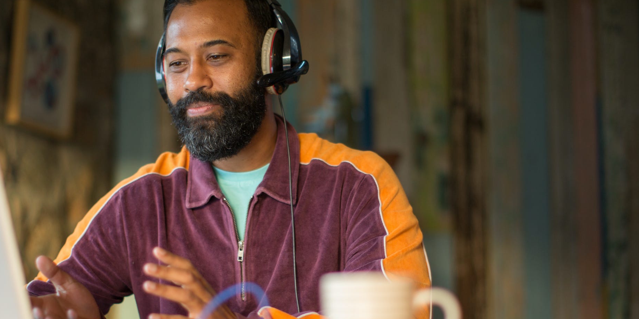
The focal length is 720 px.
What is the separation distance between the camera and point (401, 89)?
3.12 m

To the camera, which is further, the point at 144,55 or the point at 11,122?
the point at 144,55

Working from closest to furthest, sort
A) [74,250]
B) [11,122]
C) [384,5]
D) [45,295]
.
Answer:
1. [45,295]
2. [74,250]
3. [11,122]
4. [384,5]

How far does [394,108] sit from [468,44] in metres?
0.43

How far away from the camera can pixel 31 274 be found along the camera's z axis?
2.62 metres

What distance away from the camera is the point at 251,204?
148 cm

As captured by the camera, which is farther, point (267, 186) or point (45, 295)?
point (267, 186)

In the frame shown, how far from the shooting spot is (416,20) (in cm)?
316

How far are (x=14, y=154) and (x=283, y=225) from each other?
1.54 metres

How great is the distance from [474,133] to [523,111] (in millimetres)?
261

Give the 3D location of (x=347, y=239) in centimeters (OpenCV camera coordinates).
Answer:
(6, 16, 145)

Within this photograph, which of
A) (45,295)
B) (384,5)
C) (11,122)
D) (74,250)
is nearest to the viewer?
(45,295)

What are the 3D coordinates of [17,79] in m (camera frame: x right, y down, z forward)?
(-1.09, -0.29, 2.56)

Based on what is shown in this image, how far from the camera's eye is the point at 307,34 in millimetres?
3154

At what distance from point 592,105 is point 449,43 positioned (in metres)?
0.75

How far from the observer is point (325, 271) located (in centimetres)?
144

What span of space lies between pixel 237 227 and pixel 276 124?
32 cm

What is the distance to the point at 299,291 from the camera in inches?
56.8

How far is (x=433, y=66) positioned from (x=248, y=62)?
1644mm

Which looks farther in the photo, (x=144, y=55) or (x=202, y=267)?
(x=144, y=55)

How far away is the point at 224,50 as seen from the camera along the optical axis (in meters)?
1.61

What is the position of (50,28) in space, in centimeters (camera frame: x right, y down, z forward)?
(-106, -52, 281)

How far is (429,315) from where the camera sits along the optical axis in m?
1.22
